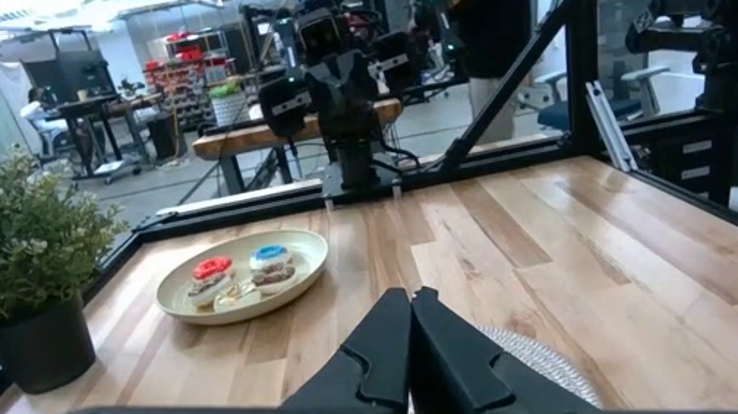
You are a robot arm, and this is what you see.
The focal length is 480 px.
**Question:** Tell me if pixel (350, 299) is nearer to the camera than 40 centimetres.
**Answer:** No

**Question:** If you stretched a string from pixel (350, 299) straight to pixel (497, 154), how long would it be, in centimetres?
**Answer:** 44.6 centimetres

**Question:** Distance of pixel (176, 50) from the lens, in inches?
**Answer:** 157.2 inches

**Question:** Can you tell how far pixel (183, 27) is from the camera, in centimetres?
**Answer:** 400.7 centimetres

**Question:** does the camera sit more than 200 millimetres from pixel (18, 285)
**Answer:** Yes

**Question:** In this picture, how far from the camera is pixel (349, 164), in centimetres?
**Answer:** 76.8 centimetres

